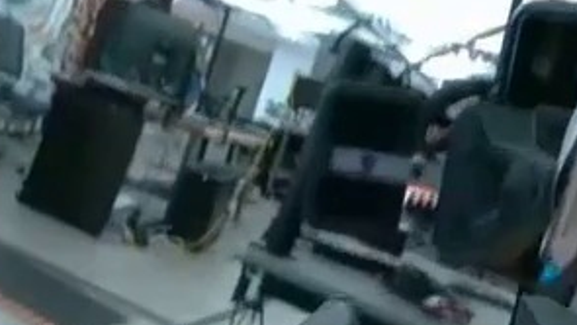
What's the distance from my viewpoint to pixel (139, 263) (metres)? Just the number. 4.094
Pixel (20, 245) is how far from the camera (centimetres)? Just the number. 375.2
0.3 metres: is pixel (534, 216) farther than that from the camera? No
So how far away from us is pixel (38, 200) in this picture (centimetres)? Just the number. 452.3
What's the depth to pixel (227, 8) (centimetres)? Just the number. 506.3
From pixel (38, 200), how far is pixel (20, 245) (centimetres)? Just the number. 81.8
